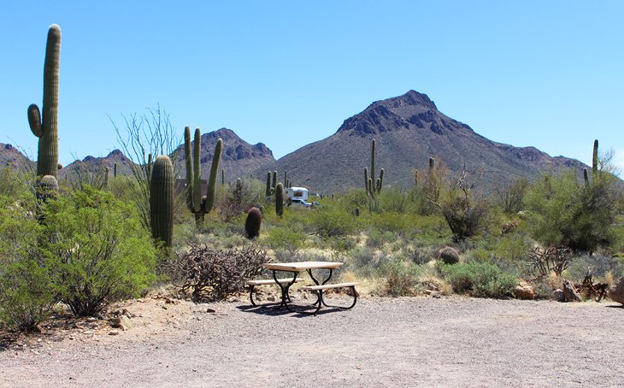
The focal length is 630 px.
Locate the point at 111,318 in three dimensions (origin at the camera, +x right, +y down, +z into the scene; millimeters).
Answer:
(-2953, 1832, 9289)

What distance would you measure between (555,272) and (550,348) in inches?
272

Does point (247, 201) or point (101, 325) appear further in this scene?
point (247, 201)

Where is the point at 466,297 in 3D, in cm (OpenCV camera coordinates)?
(313, 211, 1280)

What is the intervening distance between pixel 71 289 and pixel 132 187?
659 cm

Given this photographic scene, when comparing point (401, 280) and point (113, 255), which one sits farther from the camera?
point (401, 280)

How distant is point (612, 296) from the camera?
38.7 ft

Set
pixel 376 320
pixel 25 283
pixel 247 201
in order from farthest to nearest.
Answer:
pixel 247 201 > pixel 376 320 > pixel 25 283

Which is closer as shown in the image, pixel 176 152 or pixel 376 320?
pixel 376 320

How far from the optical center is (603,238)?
72.4 feet

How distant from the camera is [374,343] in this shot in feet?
27.4

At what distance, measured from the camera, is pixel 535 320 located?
33.1 feet

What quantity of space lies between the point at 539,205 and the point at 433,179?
27.6 ft

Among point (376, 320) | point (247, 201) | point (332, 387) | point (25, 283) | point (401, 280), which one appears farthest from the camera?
point (247, 201)

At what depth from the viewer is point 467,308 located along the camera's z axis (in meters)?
11.4

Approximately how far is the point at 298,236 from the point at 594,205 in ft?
34.1

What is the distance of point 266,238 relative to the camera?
23.8 m

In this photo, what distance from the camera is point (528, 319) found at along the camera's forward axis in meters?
10.2

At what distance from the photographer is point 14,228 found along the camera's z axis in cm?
847

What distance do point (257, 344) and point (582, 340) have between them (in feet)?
14.2

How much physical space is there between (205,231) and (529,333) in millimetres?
19687

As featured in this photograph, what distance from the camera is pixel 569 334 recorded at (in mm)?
8820

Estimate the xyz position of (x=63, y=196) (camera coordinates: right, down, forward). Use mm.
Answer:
(-3828, 46, 9719)
